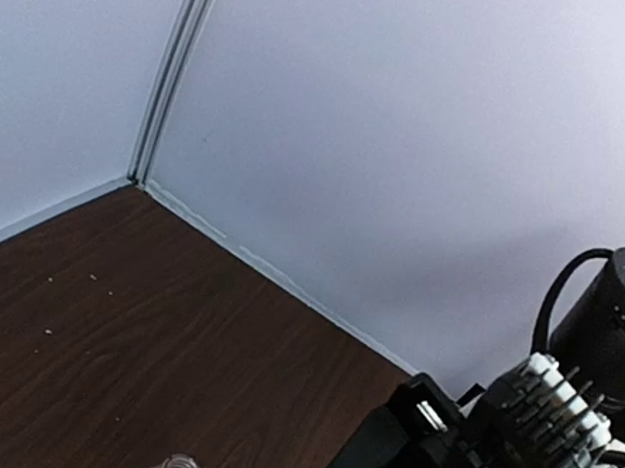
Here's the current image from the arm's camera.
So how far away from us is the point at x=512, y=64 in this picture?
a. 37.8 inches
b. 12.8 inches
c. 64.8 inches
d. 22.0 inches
d
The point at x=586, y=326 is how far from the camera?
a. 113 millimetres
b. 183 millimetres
b
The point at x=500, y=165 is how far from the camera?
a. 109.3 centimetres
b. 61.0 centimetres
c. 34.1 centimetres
b
